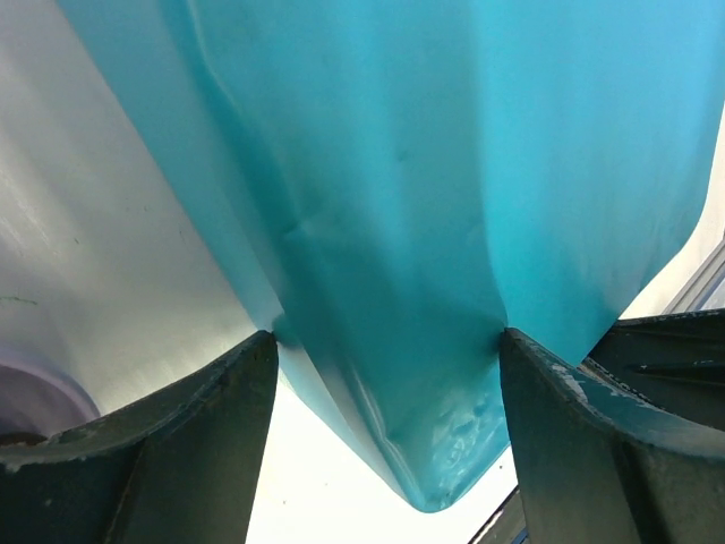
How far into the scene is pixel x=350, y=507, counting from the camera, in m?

0.227

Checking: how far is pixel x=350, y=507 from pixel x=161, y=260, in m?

0.153

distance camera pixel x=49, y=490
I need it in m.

0.051

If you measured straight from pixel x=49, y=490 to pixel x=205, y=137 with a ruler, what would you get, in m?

0.068

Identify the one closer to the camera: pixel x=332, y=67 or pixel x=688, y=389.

pixel x=332, y=67

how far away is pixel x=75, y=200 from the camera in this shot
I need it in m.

0.117

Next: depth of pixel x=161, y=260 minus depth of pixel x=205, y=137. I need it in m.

0.035

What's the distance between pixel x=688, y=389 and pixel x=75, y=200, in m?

0.201

